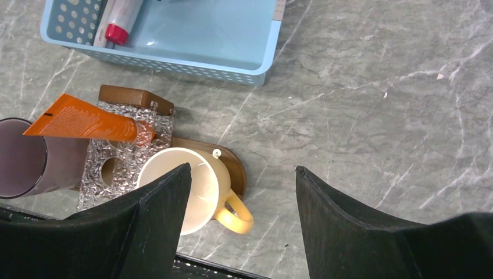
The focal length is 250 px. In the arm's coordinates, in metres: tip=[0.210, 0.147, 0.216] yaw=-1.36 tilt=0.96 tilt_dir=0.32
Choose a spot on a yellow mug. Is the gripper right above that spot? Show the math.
Yellow mug: at (168, 158)
Spot straight below the gripper: (268, 163)
Gap right in the image ≈ -0.090 m
Gap up in the image ≈ 0.007 m
Image right, in the arm's axes = (cos(yaw), sin(yaw)) = (cos(-1.36), sin(-1.36)) = (0.209, -0.978)
Image up, in the arm's axes = (-sin(yaw), cos(yaw)) = (0.978, 0.209)
Move = gap right · image right + gap up · image up = -0.090 · (0.209, -0.978) + 0.007 · (0.978, 0.209) = (-0.012, 0.089) m
Target = tip + move = (0.210, 0.147) + (-0.012, 0.089) = (0.198, 0.236) m
Distance to move = √((-0.012)² + 0.089²) = 0.090 m
Lined up (within 0.02 m)? 0.090 ≥ 0.02, so no
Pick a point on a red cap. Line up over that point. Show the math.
Red cap: at (115, 35)
Spot straight below the gripper: (268, 163)
Gap right in the image ≈ -0.217 m
Gap up in the image ≈ 0.182 m
Image right, in the arm's axes = (cos(yaw), sin(yaw)) = (cos(-1.36), sin(-1.36)) = (0.209, -0.978)
Image up, in the arm's axes = (-sin(yaw), cos(yaw)) = (0.978, 0.209)
Move = gap right · image right + gap up · image up = -0.217 · (0.209, -0.978) + 0.182 · (0.978, 0.209) = (0.133, 0.250) m
Target = tip + move = (0.210, 0.147) + (0.133, 0.250) = (0.343, 0.397) m
Distance to move = √(0.133² + 0.250²) = 0.283 m
Lined up before moving (within 0.02 m)? 0.283 ≥ 0.02, so no
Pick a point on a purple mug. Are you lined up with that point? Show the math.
Purple mug: at (48, 175)
Spot straight below the gripper: (268, 163)
Gap right in the image ≈ -0.233 m
Gap up in the image ≈ -0.014 m
Image right, in the arm's axes = (cos(yaw), sin(yaw)) = (cos(-1.36), sin(-1.36)) = (0.209, -0.978)
Image up, in the arm's axes = (-sin(yaw), cos(yaw)) = (0.978, 0.209)
Move = gap right · image right + gap up · image up = -0.233 · (0.209, -0.978) + (-0.014) · (0.978, 0.209) = (-0.062, 0.225) m
Target = tip + move = (0.210, 0.147) + (-0.062, 0.225) = (0.148, 0.372) m
Distance to move = √((-0.062)² + 0.225²) = 0.233 m
Lined up (within 0.02 m)? 0.233 ≥ 0.02, so no
